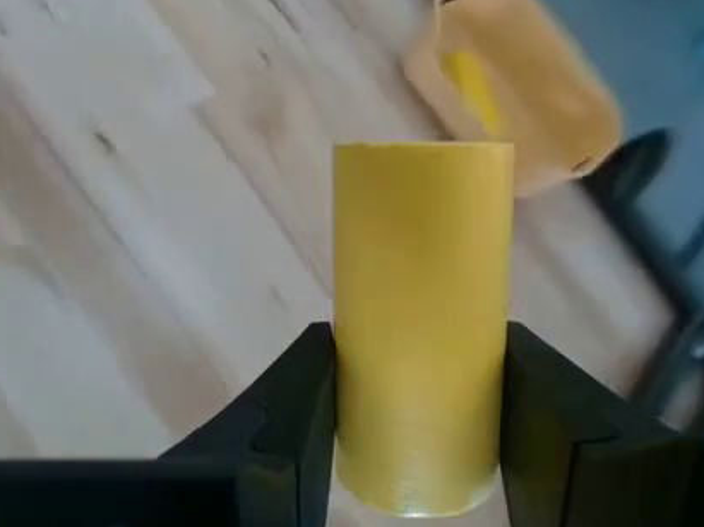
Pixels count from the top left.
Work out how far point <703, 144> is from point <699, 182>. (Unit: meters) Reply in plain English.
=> Just about 0.230m.
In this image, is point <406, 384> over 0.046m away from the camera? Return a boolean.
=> True
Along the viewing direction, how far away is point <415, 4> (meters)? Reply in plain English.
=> 0.432m from the camera.
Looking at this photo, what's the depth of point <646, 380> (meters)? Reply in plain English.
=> 0.416m or so.
